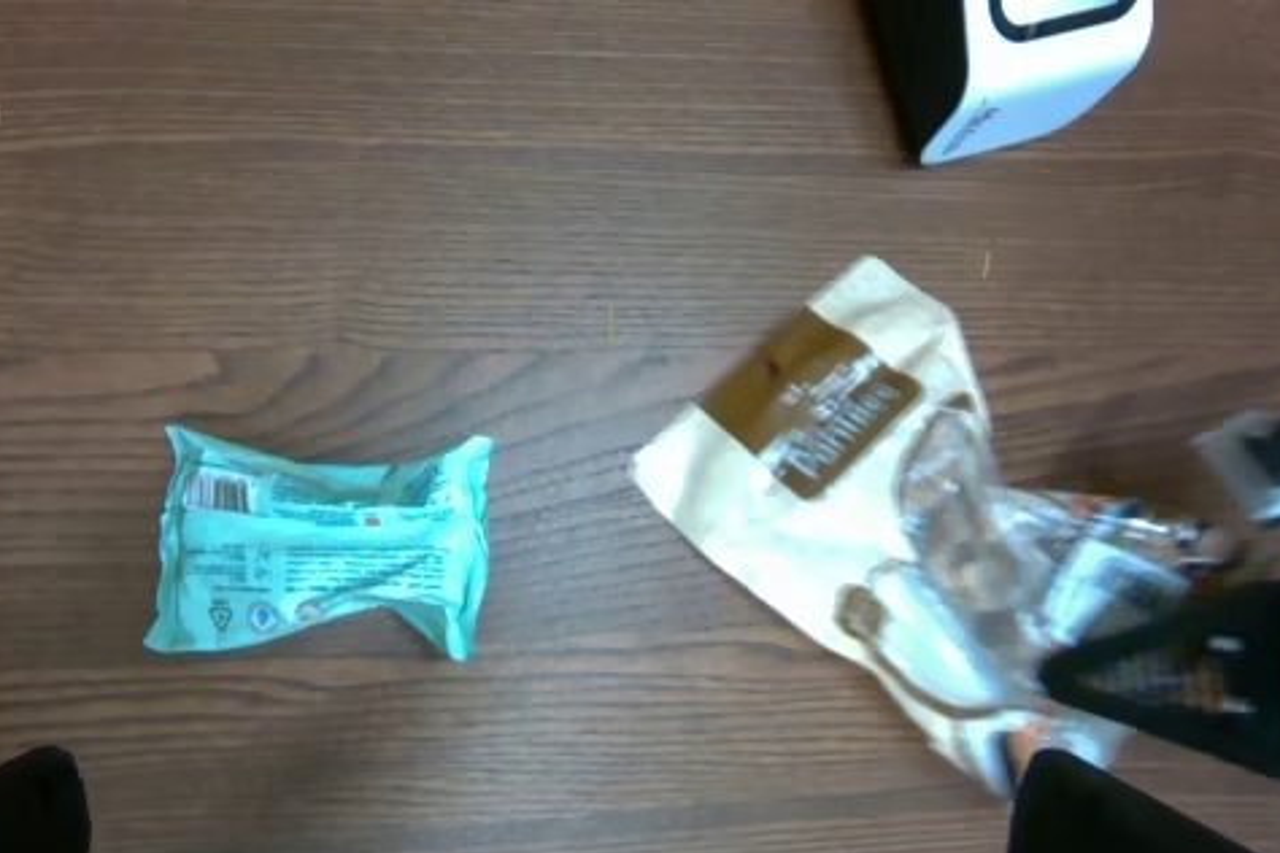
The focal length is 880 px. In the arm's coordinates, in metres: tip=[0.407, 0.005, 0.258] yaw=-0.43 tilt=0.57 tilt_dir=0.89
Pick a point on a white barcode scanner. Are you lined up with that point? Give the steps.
White barcode scanner: pixel (1003, 66)
Spot straight below the gripper: (431, 639)
Offset right in the picture ≈ 0.220 m
Offset up in the picture ≈ 0.228 m
Picture right, in the arm's axes = (cos(yaw), sin(yaw)) = (cos(-0.43), sin(-0.43)) = (0.909, -0.417)
Picture up, in the arm's axes = (-sin(yaw), cos(yaw)) = (0.417, 0.909)
Move = offset right * picture right + offset up * picture up = 0.220 * (0.909, -0.417) + 0.228 * (0.417, 0.909) = (0.295, 0.116) m
Target = tip + move = (0.407, 0.005) + (0.295, 0.116) = (0.702, 0.121) m
Length of the move = sqrt(0.295^2 + 0.116^2) = 0.317 m
Lined up (within 0.02 m)? 0.317 >= 0.02, so no
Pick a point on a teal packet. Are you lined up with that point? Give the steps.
Teal packet: pixel (301, 543)
Spot straight below the gripper: (431, 639)
Offset right in the picture ≈ -0.049 m
Offset up in the picture ≈ 0.035 m
Picture right, in the arm's axes = (cos(yaw), sin(yaw)) = (cos(-0.43), sin(-0.43)) = (0.909, -0.417)
Picture up, in the arm's axes = (-sin(yaw), cos(yaw)) = (0.417, 0.909)
Move = offset right * picture right + offset up * picture up = -0.049 * (0.909, -0.417) + 0.035 * (0.417, 0.909) = (-0.030, 0.052) m
Target = tip + move = (0.407, 0.005) + (-0.030, 0.052) = (0.377, 0.057) m
Length of the move = sqrt((-0.030)^2 + 0.052^2) = 0.060 m
Lined up (within 0.02 m)? 0.060 >= 0.02, so no
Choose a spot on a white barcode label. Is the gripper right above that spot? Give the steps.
White barcode label: pixel (217, 489)
Spot straight below the gripper: (431, 639)
Offset right in the picture ≈ -0.080 m
Offset up in the picture ≈ 0.054 m
Picture right, in the arm's axes = (cos(yaw), sin(yaw)) = (cos(-0.43), sin(-0.43)) = (0.909, -0.417)
Picture up, in the arm's axes = (-sin(yaw), cos(yaw)) = (0.417, 0.909)
Move = offset right * picture right + offset up * picture up = -0.080 * (0.909, -0.417) + 0.054 * (0.417, 0.909) = (-0.050, 0.082) m
Target = tip + move = (0.407, 0.005) + (-0.050, 0.082) = (0.357, 0.087) m
Length of the move = sqrt((-0.050)^2 + 0.082^2) = 0.096 m
Lined up (within 0.02 m)? 0.096 >= 0.02, so no
